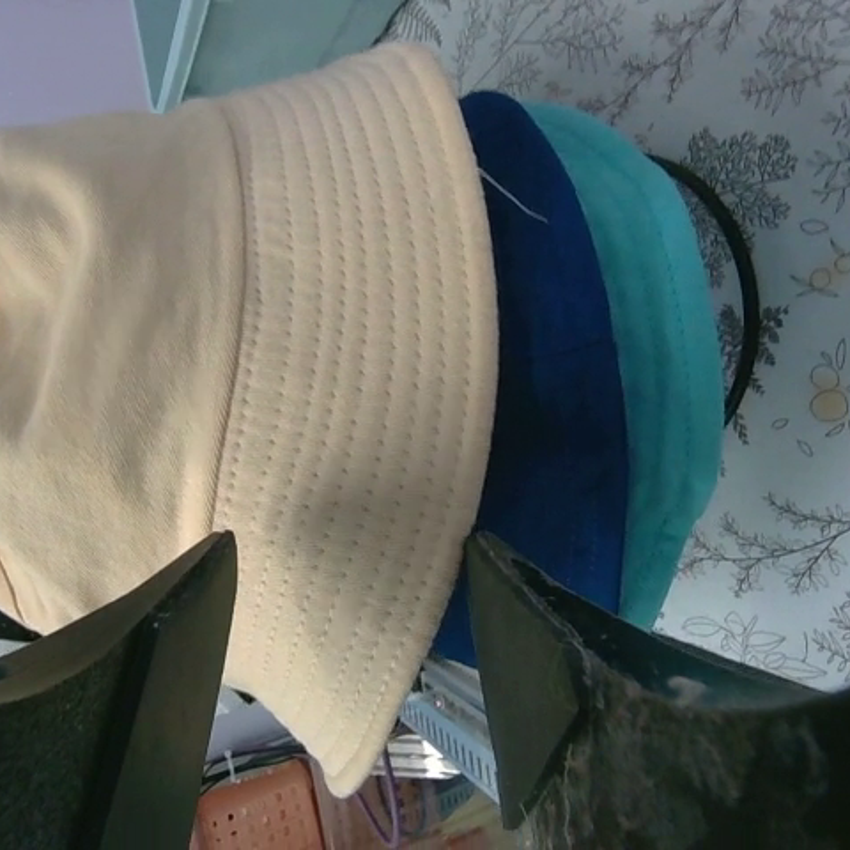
> Suppose the image is rotated 180 degrees. Which of the blue hat located at column 555, row 491 or the tan hat located at column 126, row 335 would end up nearer the top edge?
The blue hat.
> If the robot grabbed the tan hat located at column 126, row 335 when it meant to grab the blue hat located at column 555, row 491, did it err to the left or right?
Left.
> If this image were mirrored top-to-bottom, would the tan hat located at column 126, row 335 then be to the right or left of the teal hat located at column 638, row 216?
Left.
> In a y-up frame laid over the photo, is the y component of the offset vector from the blue hat located at column 555, row 491 toward the teal hat located at column 638, row 216 positive or negative?
Positive.
> A puck slides from the teal hat located at column 638, row 216 horizontally toward the left border of the image. Will it go over the image's central vertical line?
Yes.
